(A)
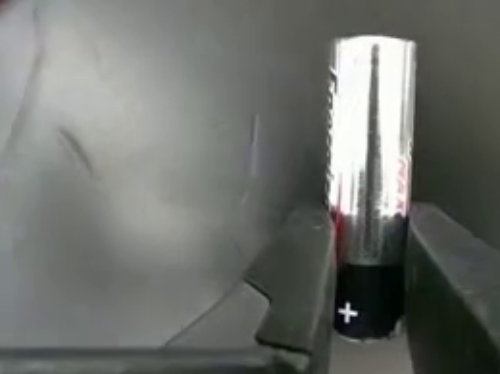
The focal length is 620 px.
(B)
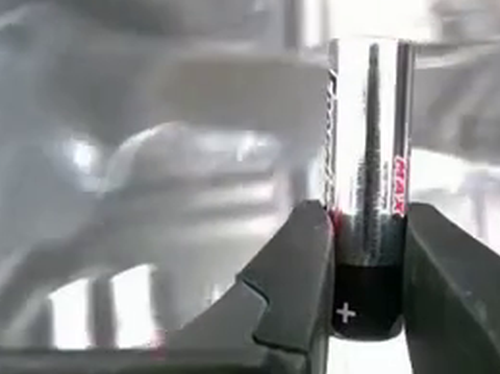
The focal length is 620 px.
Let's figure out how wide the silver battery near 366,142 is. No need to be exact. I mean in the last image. Around 14 millimetres across.
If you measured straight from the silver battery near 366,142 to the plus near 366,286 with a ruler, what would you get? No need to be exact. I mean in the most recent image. Approximately 23 millimetres.
